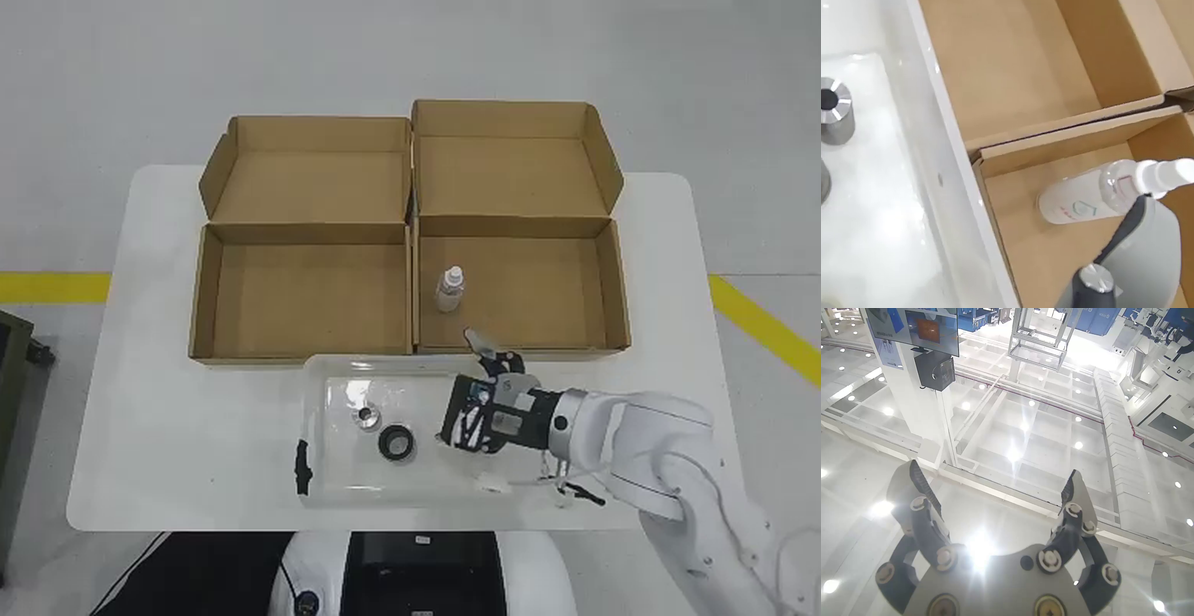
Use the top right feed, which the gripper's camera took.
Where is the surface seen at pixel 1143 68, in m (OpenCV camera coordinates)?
(0.127, -0.081, 0.329)

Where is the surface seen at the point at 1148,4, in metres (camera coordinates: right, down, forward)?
(0.191, -0.204, 0.479)

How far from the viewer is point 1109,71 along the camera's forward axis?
1.178ft

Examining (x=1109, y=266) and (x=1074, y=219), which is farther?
(x=1074, y=219)

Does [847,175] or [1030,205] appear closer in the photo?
[847,175]

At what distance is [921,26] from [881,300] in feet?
0.69

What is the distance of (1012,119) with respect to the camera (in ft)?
1.07

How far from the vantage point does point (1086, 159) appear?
346 millimetres

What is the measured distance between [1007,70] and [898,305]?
0.26 meters

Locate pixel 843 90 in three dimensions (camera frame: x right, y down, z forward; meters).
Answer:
(-0.123, -0.049, 0.216)

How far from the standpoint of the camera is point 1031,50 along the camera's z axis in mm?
362

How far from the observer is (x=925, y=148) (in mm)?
249

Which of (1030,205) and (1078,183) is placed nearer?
(1078,183)

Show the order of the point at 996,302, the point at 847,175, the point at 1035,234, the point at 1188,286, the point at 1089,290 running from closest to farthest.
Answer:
the point at 1089,290 < the point at 996,302 < the point at 847,175 < the point at 1035,234 < the point at 1188,286

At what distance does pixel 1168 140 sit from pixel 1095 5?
0.16 meters

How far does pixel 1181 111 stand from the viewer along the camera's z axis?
31.9cm

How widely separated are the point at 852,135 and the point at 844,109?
0.149 ft

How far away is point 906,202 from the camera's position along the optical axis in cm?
25.9

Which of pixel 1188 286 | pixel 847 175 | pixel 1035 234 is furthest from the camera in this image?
pixel 1188 286

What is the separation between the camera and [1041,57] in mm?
364

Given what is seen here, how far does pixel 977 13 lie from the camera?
0.35 m

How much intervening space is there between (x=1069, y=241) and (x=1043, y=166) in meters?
0.08

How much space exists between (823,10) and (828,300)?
228 mm
